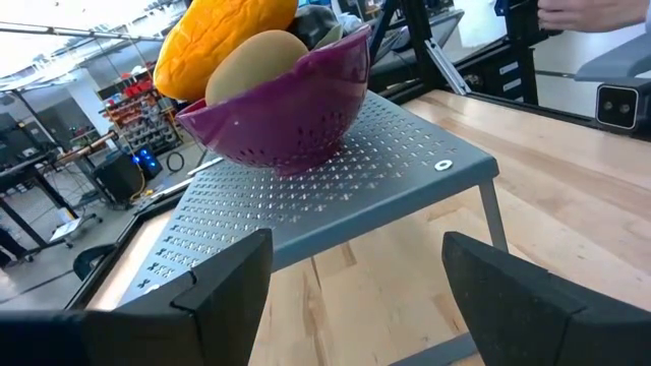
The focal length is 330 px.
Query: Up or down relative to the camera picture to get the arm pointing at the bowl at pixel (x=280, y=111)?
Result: Up
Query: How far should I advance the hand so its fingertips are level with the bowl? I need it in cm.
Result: 10.2cm
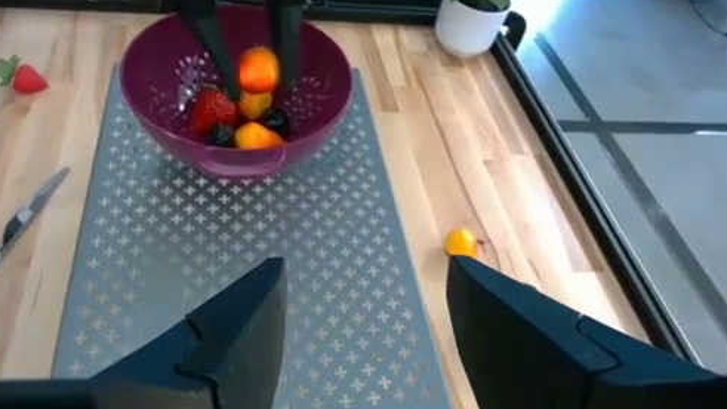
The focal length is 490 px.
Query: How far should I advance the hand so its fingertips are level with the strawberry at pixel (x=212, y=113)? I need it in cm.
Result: 25.0cm
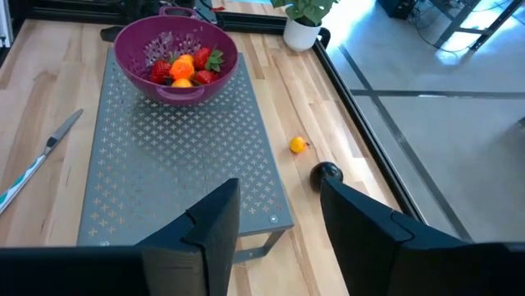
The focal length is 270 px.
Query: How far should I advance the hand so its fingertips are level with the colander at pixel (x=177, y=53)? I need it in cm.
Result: 31.6cm
